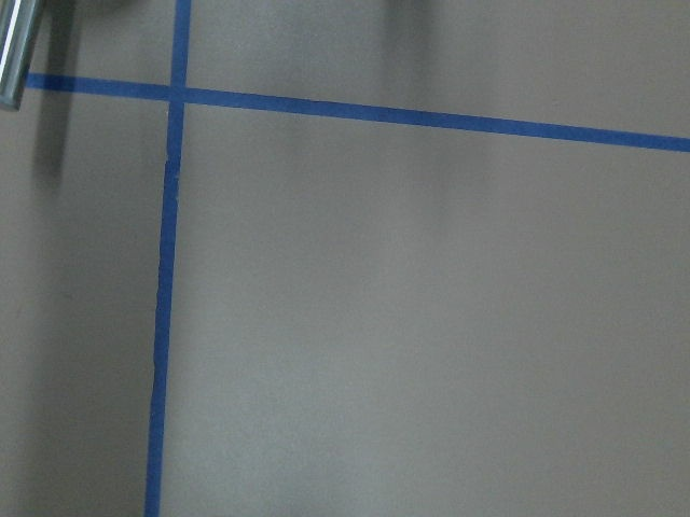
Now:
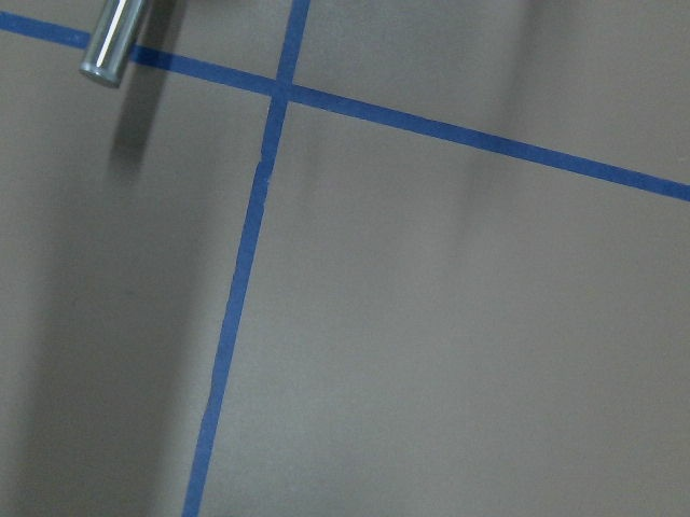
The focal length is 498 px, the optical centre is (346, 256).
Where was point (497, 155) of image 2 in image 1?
[385, 125]
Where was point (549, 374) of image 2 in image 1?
[467, 319]
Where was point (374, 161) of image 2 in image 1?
[272, 146]
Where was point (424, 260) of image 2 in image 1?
[333, 230]
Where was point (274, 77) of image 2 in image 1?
[168, 83]
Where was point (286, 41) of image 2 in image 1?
[175, 50]
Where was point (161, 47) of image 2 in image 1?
[63, 73]
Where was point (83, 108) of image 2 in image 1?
[1, 136]
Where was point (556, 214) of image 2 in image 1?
[449, 171]
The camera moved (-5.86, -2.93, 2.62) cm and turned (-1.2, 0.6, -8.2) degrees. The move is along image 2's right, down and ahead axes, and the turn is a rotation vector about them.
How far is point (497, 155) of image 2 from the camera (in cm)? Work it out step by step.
Same point in image 1: (385, 125)
Lens distortion: small
Without the rotation = (385, 125) rotated by (1.2, -0.6, 8.2) degrees = (399, 121)
Shift in x = 399 - 497 = -98 px
Pixels from centre = 399 - 346 = 53 px
Depth = (focal length · move right - pixels from centre · move ahead) / shift = (498 · (-5.86) - 53 · 2.62) / (-98) = (-2918.28 - 138.86) / (-98) = -3057.14 / (-98) = 31.2 cm
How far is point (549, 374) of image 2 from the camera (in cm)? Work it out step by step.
Same point in image 1: (467, 319)
Lens distortion: small
Without the rotation = (467, 319) rotated by (1.2, -0.6, 8.2) degrees = (452, 324)
Shift in x = 452 - 549 = -97 px
Pixels from centre = 452 - 346 = 106 px
Depth = (focal length · move right - pixels from centre · move ahead) / shift = (498 · (-5.86) - 106 · 2.62) / (-97) = (-2918.28 - 277.72) / (-97) = -3196 / (-97) = 32.9 cm
